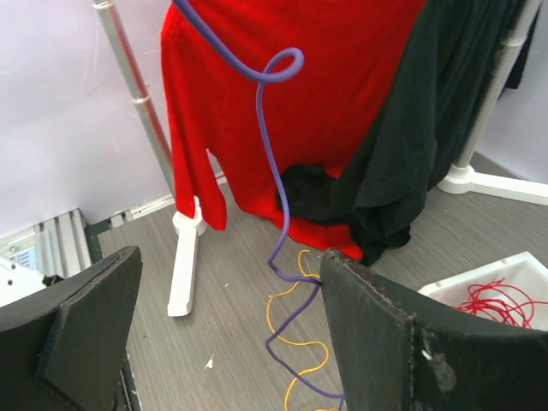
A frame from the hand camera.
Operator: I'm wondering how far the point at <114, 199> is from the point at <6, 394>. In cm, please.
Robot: Estimated: 73.4 cm.
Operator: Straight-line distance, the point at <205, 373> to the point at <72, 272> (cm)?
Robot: Close to 30.0 cm.
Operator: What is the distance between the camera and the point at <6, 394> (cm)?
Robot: Somewhere near 5.9 cm.
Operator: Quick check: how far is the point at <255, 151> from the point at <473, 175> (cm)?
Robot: Close to 38.3 cm.
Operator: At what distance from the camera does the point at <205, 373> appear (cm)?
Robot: 47.1 cm, roughly.
